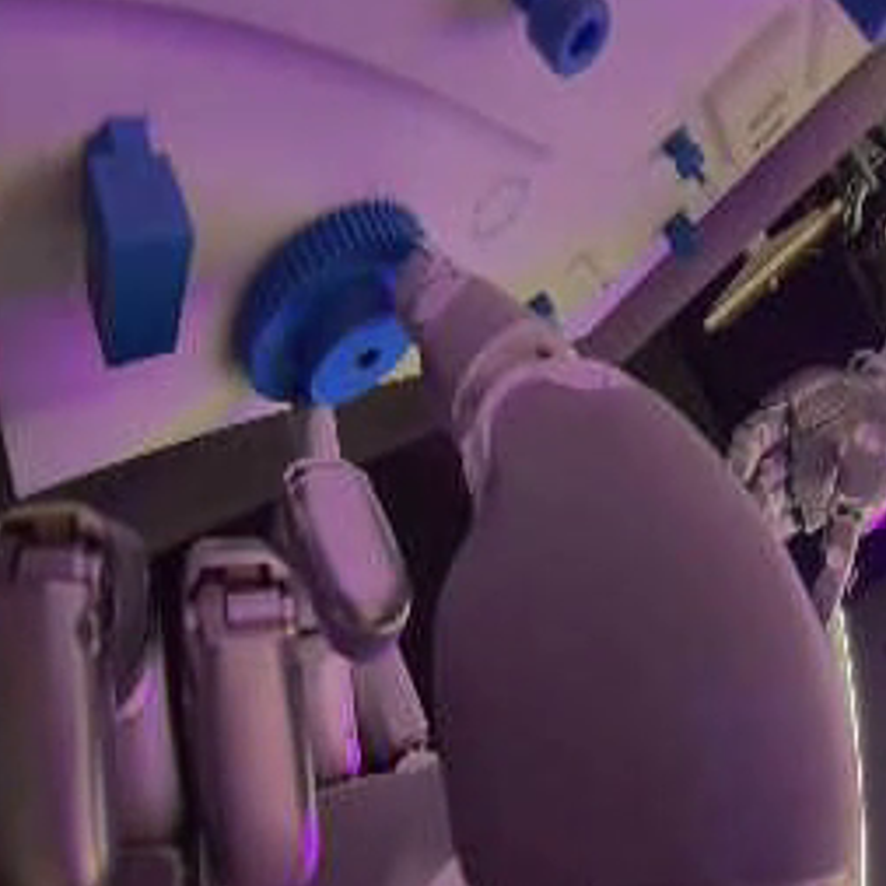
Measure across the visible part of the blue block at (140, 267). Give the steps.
Real size ≈ 3.3 cm
Opposite edges: (131, 116), (146, 357)
Size in the image = √((146 − 131)² + (357 − 116)²) = 241 px
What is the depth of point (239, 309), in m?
0.111
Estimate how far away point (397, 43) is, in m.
0.068
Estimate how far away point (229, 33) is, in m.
0.055
